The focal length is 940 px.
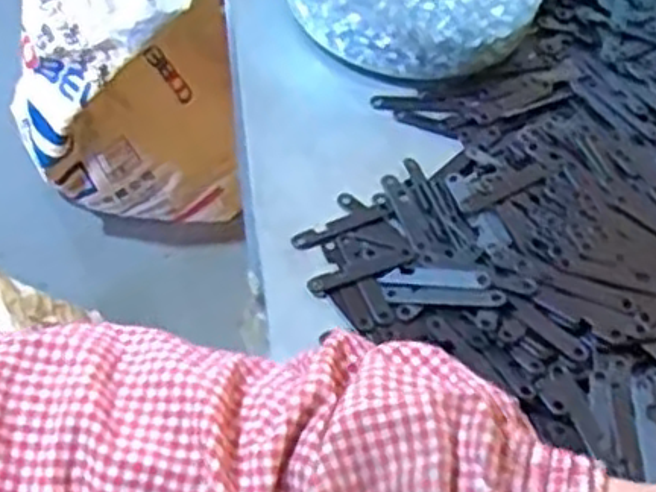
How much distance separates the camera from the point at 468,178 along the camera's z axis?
1.523 feet

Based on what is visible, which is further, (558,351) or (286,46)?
(286,46)

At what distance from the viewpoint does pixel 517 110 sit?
0.499 m

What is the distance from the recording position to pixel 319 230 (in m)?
0.440

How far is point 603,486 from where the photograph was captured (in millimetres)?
300

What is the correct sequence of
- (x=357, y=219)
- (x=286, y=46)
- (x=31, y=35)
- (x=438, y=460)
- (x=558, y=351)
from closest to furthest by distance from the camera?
(x=438, y=460) → (x=558, y=351) → (x=357, y=219) → (x=286, y=46) → (x=31, y=35)

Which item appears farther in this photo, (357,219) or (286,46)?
(286,46)

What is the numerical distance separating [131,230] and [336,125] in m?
1.040

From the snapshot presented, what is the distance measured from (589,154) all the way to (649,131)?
45 mm

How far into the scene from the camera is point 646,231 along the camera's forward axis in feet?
1.442

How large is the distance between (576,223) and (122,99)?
1004 millimetres

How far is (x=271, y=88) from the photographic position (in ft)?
1.627

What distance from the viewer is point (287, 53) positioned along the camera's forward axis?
515mm

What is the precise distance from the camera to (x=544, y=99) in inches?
19.84

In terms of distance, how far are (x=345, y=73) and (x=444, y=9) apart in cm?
6.1

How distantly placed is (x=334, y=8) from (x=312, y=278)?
0.153 meters

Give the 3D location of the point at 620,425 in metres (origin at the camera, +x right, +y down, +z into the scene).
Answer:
(0.116, 0.072, 0.390)

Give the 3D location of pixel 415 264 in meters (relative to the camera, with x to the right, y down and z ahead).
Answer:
(0.039, 0.008, 0.432)

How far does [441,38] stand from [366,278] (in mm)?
141

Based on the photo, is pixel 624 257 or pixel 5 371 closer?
pixel 5 371

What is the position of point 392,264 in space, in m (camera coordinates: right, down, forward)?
(0.029, 0.008, 0.433)

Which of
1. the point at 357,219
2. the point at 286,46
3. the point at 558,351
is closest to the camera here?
the point at 558,351

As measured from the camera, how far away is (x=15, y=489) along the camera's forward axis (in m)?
0.297
